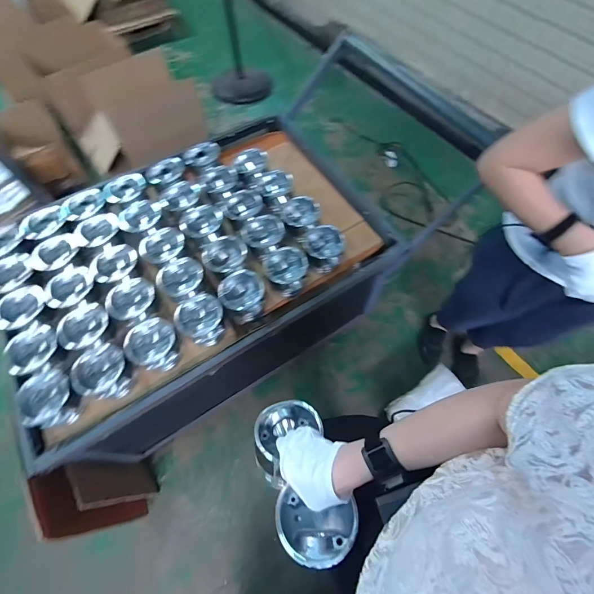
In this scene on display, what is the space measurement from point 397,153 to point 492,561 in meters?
2.222

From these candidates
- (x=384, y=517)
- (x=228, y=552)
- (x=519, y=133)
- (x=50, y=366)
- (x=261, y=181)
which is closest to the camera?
(x=384, y=517)

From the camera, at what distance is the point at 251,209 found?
0.973 metres

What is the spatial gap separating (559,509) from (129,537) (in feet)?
5.036

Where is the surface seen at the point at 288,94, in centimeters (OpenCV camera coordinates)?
(-5.8, -144.8, 227.3)

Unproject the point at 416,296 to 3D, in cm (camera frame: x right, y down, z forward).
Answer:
(62.2, -0.1, 166.1)

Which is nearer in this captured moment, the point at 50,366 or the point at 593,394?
the point at 593,394

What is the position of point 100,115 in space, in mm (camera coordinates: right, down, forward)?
(-1003, -925, 1625)

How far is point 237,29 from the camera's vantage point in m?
2.107

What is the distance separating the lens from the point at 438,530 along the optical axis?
0.223 m

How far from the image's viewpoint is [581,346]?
1.464 metres

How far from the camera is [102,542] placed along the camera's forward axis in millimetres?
1203

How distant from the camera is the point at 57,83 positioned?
162.7cm

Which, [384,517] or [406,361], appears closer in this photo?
[384,517]

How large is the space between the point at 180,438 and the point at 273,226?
3.221 feet

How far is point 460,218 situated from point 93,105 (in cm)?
205.8

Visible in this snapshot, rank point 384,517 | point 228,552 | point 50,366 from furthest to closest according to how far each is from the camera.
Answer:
point 228,552, point 50,366, point 384,517

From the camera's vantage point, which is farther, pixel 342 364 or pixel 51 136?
pixel 51 136

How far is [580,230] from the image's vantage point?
544mm

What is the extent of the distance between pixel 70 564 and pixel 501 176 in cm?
180.9

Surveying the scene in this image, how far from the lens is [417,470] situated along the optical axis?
0.373m

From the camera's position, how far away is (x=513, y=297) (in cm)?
83.6

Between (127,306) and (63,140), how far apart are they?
5.340ft
